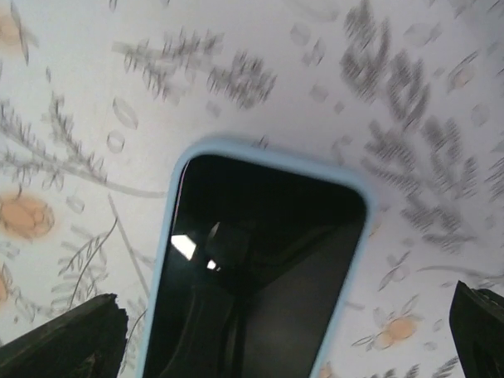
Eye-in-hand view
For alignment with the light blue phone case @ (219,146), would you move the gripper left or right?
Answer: left
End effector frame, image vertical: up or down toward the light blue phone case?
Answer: up
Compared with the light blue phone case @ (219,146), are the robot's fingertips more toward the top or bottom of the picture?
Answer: bottom
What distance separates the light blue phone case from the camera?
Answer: 13.4 centimeters
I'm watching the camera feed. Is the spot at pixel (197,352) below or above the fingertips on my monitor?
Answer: below
